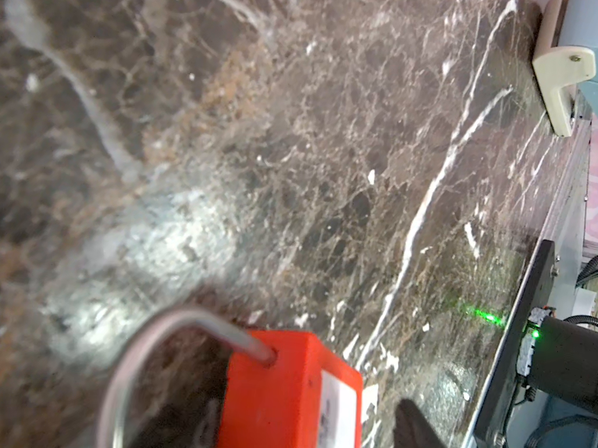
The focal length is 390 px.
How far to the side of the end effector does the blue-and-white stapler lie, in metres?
0.175 meters to the right
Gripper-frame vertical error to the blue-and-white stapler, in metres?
0.056 meters up
